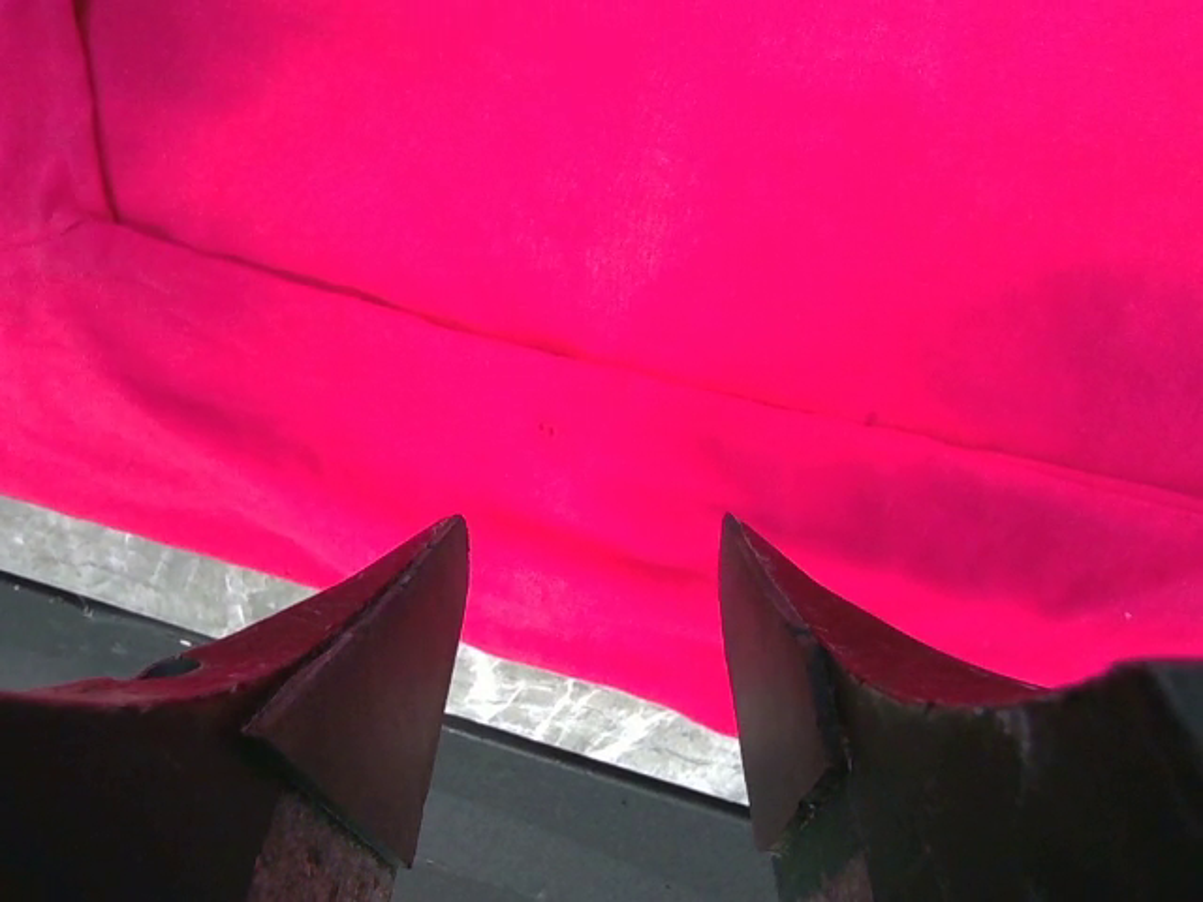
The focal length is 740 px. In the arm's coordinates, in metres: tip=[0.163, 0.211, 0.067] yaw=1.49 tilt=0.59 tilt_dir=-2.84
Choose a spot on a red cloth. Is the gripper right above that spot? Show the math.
Red cloth: pixel (587, 277)
Spot straight below the gripper: (647, 450)
Gap right in the image ≈ -0.016 m
Gap up in the image ≈ 0.045 m
Image right, in the arm's axes = (cos(yaw), sin(yaw)) = (cos(1.49), sin(1.49)) = (0.081, 0.997)
Image up, in the arm's axes = (-sin(yaw), cos(yaw)) = (-0.997, 0.081)
Move = gap right × image right + gap up × image up = -0.016 × (0.081, 0.997) + 0.045 × (-0.997, 0.081) = (-0.046, -0.012) m
New position = tip + move = (0.163, 0.211) + (-0.046, -0.012) = (0.117, 0.199) m
Distance to move = √((-0.046)² + (-0.012)²) = 0.048 m
Lined up (within 0.02 m)? 0.048 ≥ 0.02, so no
